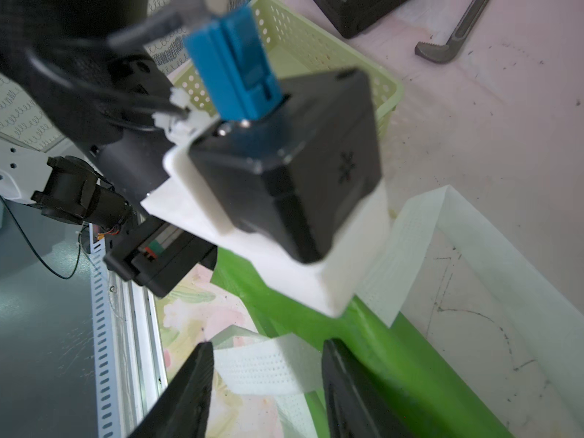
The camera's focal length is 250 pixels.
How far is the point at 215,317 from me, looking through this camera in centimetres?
35.0 centimetres
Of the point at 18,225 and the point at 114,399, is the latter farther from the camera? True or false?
false
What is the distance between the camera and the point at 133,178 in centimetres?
10.9 centimetres
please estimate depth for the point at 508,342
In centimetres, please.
27.2 centimetres
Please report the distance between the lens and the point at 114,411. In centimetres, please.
34.5 centimetres
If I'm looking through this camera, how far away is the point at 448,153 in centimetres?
33.6 centimetres
